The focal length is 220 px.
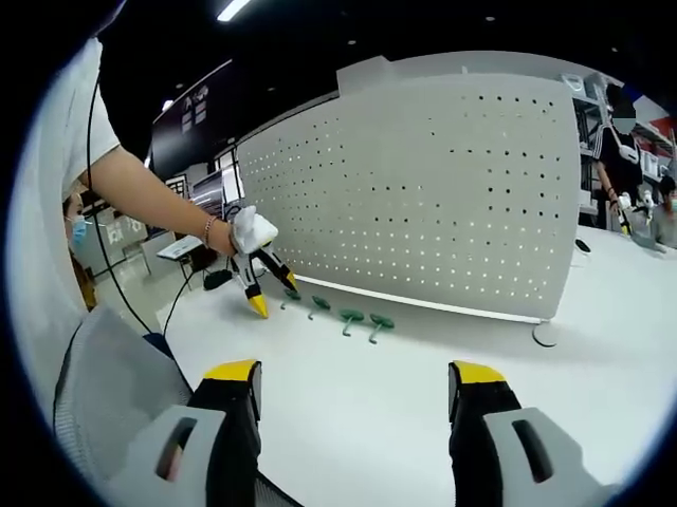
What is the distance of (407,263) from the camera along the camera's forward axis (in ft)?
1.205

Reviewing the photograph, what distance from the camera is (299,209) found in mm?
455

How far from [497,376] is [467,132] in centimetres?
28.6

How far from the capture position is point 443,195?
29.0cm

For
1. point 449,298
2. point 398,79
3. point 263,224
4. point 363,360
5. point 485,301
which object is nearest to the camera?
point 363,360

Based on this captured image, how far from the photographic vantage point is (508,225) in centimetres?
25.1

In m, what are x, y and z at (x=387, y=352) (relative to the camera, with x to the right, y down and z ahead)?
(0.051, 0.130, 0.293)

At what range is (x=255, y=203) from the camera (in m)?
0.537

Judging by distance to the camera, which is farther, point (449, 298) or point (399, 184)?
point (449, 298)

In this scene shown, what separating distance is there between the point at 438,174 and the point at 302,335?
1.069 feet

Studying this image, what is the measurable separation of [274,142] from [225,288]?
40.7 centimetres

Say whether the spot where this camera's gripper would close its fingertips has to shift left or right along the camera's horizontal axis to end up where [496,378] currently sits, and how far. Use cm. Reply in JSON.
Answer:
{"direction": "right", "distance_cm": 5.7}

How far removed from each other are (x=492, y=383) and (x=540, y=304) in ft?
0.971

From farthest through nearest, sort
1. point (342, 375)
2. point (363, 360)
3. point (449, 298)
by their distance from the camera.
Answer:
point (449, 298) > point (363, 360) > point (342, 375)

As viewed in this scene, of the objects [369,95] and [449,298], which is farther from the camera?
[449,298]

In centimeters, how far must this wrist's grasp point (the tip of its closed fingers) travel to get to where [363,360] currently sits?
17.8

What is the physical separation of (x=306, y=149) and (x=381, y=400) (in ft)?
1.400

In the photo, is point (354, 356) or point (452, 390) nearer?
point (452, 390)

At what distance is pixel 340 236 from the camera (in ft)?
1.391

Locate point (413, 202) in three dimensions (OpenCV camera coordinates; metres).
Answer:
(0.093, -0.086, 0.320)

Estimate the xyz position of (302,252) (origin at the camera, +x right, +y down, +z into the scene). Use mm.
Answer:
(-112, -15, 505)

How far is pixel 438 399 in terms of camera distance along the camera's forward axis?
20.5cm

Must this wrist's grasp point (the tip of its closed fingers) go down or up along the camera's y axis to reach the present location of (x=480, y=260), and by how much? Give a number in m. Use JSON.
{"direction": "up", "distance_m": 0.054}

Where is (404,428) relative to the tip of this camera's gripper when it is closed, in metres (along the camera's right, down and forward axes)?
(0.045, 0.121, 0.052)

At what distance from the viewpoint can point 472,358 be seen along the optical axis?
0.248 meters

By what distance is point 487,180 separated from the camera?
24.6 cm

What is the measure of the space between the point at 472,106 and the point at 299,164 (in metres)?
0.327
